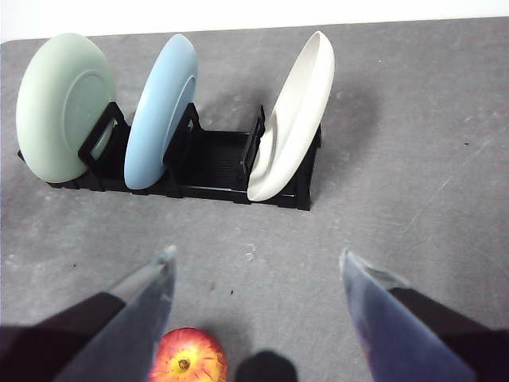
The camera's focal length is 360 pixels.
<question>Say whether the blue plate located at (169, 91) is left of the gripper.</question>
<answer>Yes.</answer>
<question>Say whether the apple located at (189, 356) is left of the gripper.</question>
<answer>Yes.</answer>
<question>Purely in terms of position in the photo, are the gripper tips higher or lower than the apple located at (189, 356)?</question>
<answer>In the photo, the gripper tips appear higher than the apple located at (189, 356).</answer>
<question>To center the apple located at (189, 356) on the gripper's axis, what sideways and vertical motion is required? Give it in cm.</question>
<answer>Move the gripper 6.2 centimeters left and 17.6 centimeters down.</answer>
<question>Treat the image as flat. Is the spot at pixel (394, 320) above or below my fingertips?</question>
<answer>In the image, the spot at pixel (394, 320) is below the fingertips.</answer>
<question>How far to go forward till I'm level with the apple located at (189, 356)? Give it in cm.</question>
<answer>It's 12.5 centimeters.</answer>
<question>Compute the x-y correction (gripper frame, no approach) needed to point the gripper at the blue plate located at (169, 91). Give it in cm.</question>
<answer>You'd move 9.4 centimeters left and 3.3 centimeters up.</answer>
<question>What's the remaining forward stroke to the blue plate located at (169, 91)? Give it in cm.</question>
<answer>26.9 centimeters from the fingertips.</answer>
